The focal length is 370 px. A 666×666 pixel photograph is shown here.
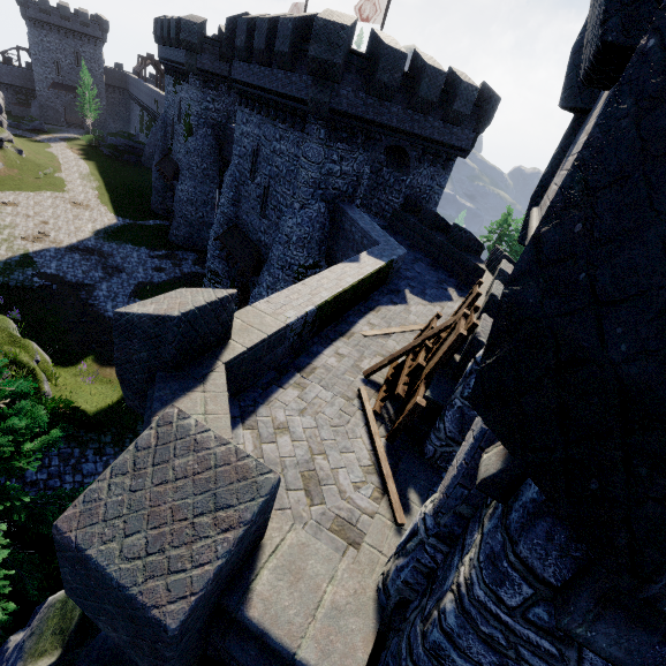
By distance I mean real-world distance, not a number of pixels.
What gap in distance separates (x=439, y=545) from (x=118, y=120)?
90.3 m

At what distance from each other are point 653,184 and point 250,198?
2367 centimetres

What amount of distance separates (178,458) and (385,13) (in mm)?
30663

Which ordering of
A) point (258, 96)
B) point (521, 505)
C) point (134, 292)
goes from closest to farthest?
point (521, 505), point (258, 96), point (134, 292)

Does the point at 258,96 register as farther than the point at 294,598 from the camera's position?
Yes

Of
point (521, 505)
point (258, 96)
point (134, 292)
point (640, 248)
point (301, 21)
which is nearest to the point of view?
point (640, 248)

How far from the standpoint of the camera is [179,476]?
10.6ft

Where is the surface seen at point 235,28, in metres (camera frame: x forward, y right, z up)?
(20.70, -5.43, 16.97)

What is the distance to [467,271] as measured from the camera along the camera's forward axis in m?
16.0

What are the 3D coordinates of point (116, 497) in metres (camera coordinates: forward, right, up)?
(3.08, -1.83, -1.39)

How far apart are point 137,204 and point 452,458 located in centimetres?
4519

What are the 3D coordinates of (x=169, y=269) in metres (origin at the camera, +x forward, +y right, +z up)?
(30.54, -13.56, 5.30)

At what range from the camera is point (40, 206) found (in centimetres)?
3319

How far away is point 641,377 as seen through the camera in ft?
3.29

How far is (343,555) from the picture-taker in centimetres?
490

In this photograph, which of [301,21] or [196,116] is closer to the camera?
[301,21]

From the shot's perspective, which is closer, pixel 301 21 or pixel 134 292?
pixel 301 21

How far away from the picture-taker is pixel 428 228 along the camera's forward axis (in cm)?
1903

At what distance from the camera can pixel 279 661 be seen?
3.17m

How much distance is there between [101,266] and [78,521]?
98.1 ft

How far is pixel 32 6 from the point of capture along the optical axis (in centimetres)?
5539

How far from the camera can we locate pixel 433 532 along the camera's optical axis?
120 inches

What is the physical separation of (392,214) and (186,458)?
67.9ft
